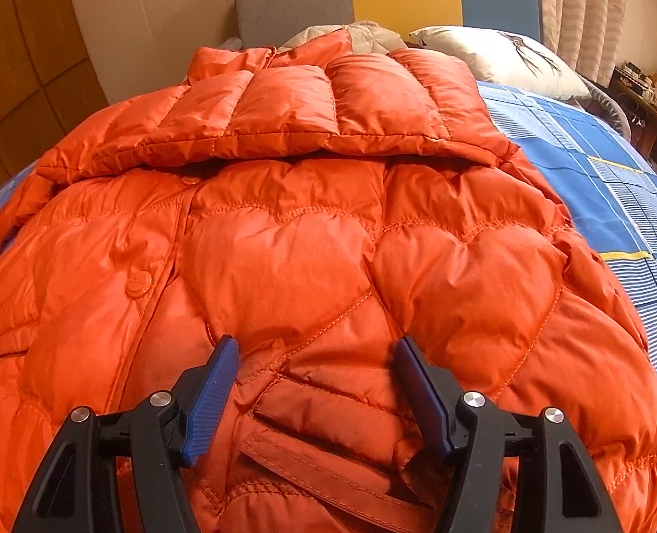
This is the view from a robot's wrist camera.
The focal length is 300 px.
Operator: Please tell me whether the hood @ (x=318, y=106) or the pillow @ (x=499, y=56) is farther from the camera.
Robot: The pillow sits farther back.
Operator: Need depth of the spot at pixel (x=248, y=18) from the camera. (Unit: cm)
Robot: That's 66.7cm.
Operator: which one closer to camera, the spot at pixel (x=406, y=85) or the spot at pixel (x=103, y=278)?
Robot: It looks like the spot at pixel (x=103, y=278) is nearer.
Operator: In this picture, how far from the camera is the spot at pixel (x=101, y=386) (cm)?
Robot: 9.5cm.
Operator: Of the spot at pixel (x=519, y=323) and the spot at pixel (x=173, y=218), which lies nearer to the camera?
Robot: The spot at pixel (x=519, y=323) is closer to the camera.
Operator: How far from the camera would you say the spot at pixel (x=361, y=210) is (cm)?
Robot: Depth: 15.2cm.
